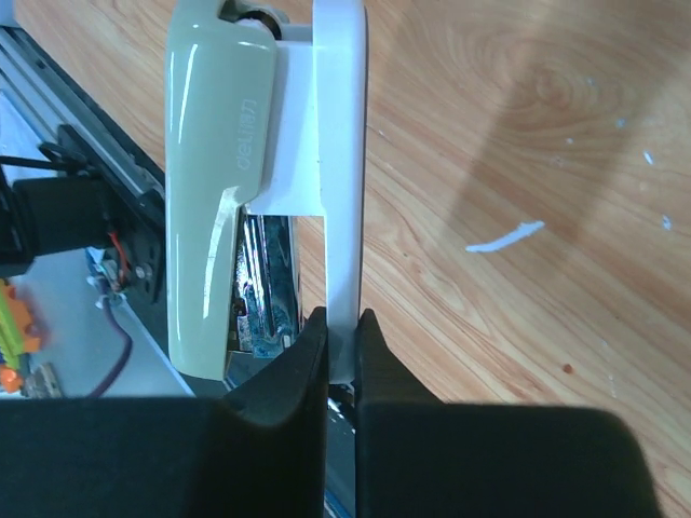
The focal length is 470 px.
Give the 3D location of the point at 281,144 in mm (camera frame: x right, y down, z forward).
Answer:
(-13, -23, 94)

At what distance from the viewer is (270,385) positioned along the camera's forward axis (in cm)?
8.5

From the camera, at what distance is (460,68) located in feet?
0.579

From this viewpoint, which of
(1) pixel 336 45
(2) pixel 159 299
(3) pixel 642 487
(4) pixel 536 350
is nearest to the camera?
(3) pixel 642 487

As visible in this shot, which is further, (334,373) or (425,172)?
(425,172)

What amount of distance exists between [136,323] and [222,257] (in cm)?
37.0

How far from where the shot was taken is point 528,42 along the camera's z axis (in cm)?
15.7

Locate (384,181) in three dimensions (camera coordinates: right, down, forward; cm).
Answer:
(1.8, -3.5, 21.3)

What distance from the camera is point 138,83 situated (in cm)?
34.8

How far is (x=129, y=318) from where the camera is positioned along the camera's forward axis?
1.467 feet

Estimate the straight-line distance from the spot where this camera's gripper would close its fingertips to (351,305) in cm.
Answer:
3.2

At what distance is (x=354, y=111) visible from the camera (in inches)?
3.50

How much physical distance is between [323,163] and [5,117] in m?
0.658

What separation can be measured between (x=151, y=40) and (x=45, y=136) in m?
0.259

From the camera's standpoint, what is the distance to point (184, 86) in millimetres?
87

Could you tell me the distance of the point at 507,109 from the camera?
0.549ft

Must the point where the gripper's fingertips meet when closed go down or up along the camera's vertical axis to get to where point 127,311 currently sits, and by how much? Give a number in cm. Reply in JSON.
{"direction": "down", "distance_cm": 3.0}

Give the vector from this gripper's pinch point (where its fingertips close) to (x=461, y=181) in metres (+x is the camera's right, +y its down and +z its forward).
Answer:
(0.046, -0.050, 0.037)

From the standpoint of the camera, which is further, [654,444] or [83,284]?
[83,284]

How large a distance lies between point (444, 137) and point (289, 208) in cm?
10.8

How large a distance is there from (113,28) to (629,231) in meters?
0.379

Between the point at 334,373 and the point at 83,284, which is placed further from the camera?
the point at 83,284

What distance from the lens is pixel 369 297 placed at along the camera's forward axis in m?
0.234

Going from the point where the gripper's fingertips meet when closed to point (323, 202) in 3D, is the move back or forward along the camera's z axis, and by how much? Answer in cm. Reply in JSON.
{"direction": "back", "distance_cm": 4.9}

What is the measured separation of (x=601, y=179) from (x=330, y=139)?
0.106m

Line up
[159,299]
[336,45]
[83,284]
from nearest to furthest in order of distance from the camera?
[336,45], [159,299], [83,284]

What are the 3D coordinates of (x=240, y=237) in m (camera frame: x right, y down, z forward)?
(-0.024, -0.005, 0.107)
